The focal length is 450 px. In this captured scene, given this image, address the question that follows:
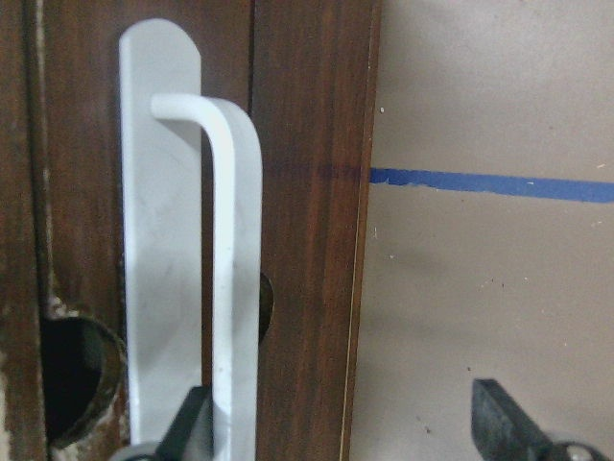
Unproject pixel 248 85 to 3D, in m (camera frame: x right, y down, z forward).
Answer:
(-0.023, -0.056, 0.169)

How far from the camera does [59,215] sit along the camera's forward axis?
11.4 cm

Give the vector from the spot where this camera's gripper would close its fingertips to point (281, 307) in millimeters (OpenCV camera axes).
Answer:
(-25, -22, 50)

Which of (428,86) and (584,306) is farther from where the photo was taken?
(428,86)

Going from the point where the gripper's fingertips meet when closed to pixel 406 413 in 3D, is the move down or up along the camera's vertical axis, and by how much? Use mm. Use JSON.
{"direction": "down", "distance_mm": 56}

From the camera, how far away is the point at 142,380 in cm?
13.7

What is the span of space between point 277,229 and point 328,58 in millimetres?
88

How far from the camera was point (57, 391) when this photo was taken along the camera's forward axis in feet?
0.394

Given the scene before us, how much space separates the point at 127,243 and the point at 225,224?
32 mm

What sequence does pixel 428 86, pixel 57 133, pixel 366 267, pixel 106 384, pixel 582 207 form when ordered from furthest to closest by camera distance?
pixel 366 267, pixel 428 86, pixel 582 207, pixel 106 384, pixel 57 133

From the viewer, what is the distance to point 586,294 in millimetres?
220

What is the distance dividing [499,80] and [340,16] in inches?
3.47

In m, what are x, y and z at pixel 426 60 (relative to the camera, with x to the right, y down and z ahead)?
(0.066, -0.095, 0.248)

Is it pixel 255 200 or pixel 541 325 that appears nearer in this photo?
pixel 255 200

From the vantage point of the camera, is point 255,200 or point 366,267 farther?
point 366,267

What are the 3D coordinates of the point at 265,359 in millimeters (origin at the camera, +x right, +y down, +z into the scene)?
(-20, 59, 206)

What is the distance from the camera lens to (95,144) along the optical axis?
4.69 inches

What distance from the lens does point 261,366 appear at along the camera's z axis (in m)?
0.203

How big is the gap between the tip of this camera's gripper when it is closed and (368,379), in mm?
139

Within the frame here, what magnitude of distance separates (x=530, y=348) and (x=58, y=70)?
24.2cm

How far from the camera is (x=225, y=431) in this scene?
131 millimetres

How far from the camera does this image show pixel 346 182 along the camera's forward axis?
24.7 centimetres

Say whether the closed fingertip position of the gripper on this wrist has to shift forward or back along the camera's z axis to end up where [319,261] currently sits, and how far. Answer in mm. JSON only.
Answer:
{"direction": "forward", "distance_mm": 74}

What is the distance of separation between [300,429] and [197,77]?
189mm

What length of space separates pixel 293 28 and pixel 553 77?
0.130 m

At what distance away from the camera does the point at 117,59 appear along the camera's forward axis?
121 mm

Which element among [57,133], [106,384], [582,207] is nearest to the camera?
[57,133]
